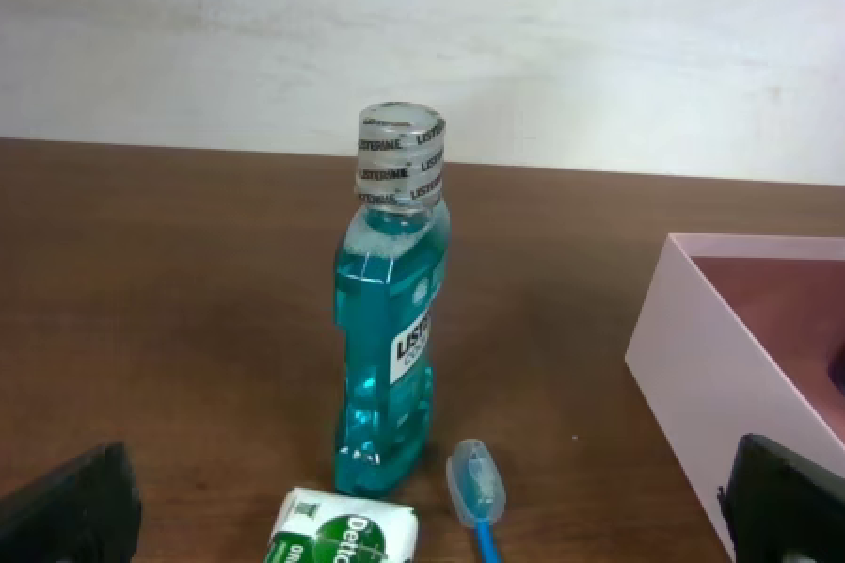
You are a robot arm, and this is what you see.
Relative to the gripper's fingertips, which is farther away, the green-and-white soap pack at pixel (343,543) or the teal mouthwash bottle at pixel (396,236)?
the green-and-white soap pack
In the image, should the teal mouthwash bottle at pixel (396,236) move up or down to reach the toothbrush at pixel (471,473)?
down
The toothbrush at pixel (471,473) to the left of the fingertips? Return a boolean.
false
